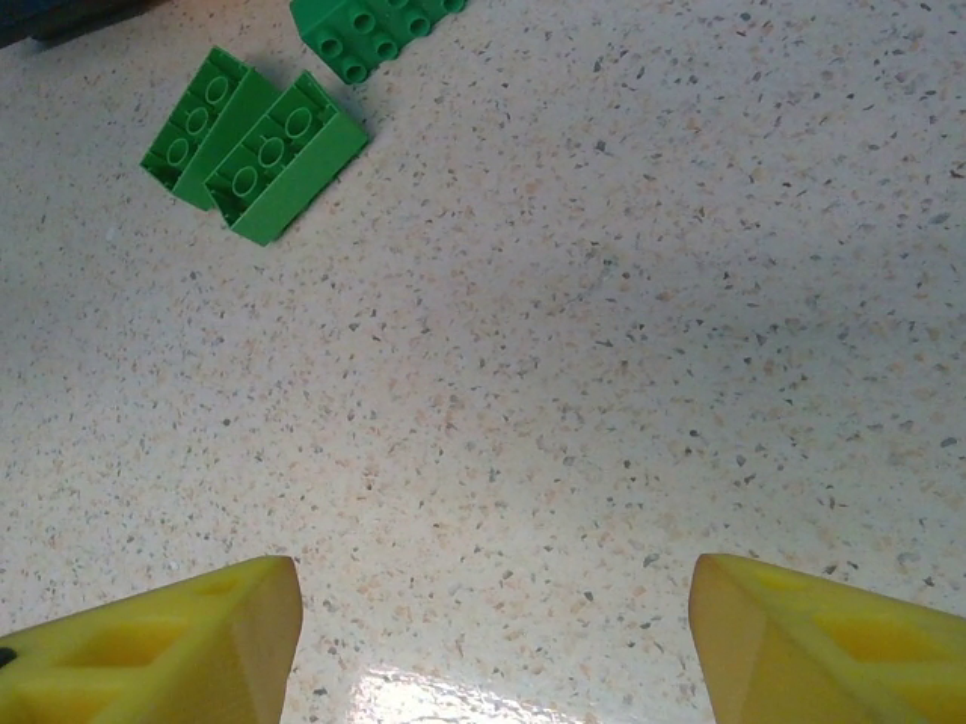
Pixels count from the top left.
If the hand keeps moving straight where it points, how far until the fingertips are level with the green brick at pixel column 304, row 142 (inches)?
7

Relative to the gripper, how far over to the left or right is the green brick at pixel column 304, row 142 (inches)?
3 to the left

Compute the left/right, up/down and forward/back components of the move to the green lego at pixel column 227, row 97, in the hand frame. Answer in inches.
4 to the left, 3 up, 8 forward

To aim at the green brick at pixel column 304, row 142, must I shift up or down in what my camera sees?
up

